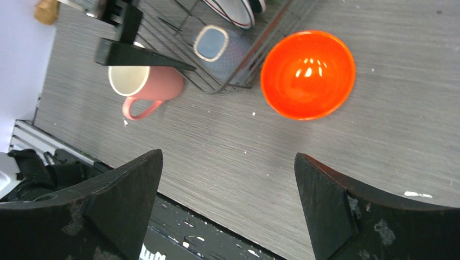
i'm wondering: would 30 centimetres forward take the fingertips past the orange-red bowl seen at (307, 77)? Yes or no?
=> Yes
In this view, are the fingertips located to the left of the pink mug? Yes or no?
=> No
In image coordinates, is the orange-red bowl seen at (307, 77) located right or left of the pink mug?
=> right
